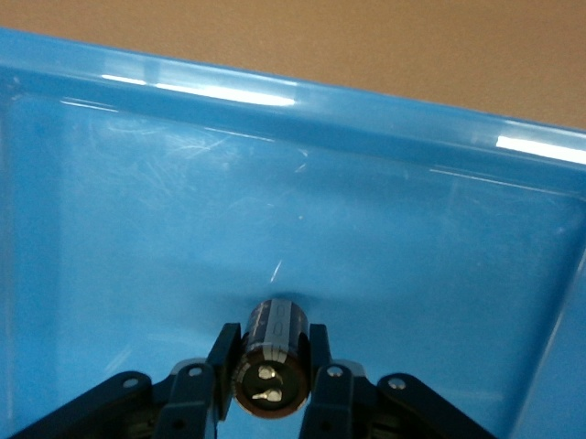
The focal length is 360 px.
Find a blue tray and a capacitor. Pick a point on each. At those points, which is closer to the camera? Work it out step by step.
Blue tray: at (178, 192), depth ≈ 17.3 cm
Capacitor: at (271, 374), depth ≈ 12.8 cm
Compare the depths: 12.8 < 17.3
Closer: capacitor
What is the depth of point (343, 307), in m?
0.181
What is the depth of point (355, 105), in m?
0.129
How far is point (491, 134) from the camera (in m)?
0.130
